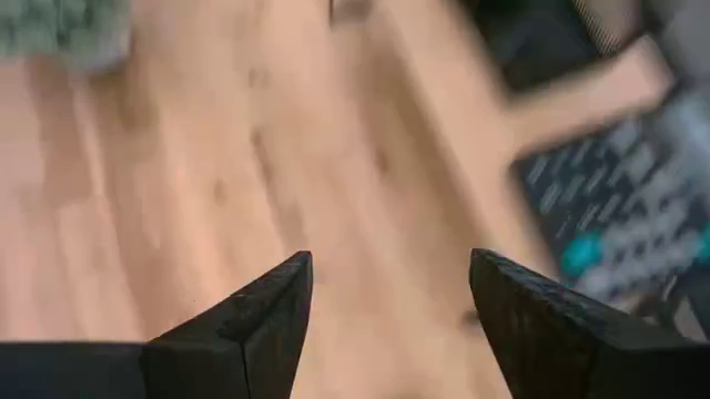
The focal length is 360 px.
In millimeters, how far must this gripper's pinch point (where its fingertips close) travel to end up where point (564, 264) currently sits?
191

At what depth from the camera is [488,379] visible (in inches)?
14.93

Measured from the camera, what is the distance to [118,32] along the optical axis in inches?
14.89

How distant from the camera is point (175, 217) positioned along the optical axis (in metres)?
0.395

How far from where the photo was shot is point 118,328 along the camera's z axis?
369 millimetres

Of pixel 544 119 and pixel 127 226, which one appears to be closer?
pixel 544 119

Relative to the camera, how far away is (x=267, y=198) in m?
0.405

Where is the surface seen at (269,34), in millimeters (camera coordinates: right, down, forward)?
(-110, -207, 446)

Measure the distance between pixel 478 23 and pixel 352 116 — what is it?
18.0 cm

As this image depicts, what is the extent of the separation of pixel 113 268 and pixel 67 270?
1.90 inches

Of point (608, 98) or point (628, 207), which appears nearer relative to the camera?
point (628, 207)

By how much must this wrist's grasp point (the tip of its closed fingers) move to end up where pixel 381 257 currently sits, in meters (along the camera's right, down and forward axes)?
(0.016, 0.045, 0.290)

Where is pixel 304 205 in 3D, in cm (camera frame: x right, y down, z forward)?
(-5.9, 0.5, 40.6)

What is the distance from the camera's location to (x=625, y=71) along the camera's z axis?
0.957ft

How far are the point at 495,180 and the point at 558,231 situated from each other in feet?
0.183

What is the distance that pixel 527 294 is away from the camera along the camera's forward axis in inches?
3.00

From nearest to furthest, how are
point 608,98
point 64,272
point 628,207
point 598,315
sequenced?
point 598,315, point 628,207, point 608,98, point 64,272

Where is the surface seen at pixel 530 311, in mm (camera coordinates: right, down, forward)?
(36, 23, 75)

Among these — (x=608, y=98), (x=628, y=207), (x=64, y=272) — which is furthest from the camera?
(x=64, y=272)

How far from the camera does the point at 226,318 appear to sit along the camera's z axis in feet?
0.211

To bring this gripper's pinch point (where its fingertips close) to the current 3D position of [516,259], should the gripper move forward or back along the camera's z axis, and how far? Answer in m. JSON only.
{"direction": "forward", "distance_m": 0.150}

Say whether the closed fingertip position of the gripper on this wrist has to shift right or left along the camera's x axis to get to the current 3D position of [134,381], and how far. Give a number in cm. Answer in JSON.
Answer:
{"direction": "left", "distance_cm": 3.3}

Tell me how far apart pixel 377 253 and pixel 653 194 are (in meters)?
0.247

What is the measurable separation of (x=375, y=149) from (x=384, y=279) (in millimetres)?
151

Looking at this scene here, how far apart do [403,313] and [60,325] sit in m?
0.357

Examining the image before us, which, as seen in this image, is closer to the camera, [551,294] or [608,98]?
[551,294]

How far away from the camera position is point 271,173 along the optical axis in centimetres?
41.1
